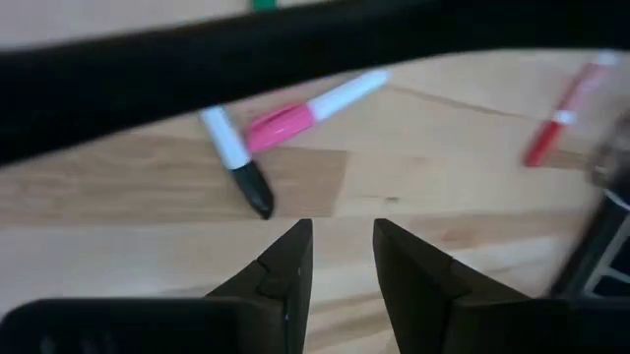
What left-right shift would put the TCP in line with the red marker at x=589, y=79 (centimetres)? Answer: 23.4 centimetres to the right
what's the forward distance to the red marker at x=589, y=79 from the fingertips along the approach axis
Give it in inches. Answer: 8.0 inches
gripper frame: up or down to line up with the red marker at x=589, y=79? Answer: up
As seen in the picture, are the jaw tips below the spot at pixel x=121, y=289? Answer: no
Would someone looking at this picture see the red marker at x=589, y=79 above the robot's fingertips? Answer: yes
